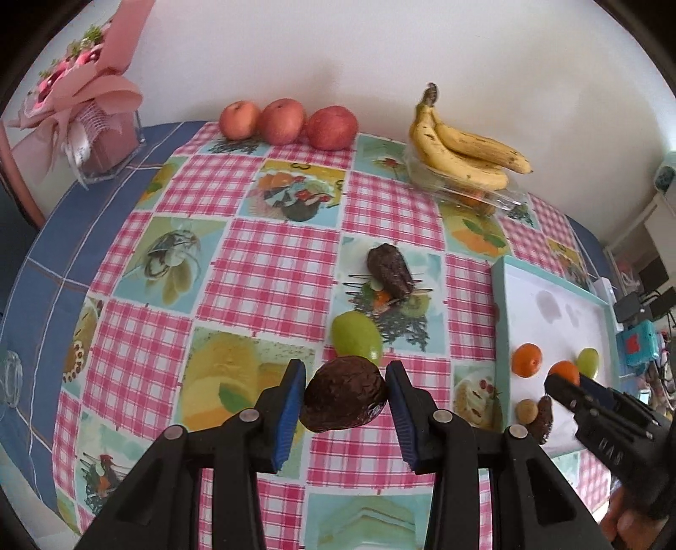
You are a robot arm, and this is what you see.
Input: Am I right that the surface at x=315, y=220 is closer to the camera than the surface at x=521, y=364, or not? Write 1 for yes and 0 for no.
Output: 0
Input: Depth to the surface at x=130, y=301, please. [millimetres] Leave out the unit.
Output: 204
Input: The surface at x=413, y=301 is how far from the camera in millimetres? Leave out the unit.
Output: 253
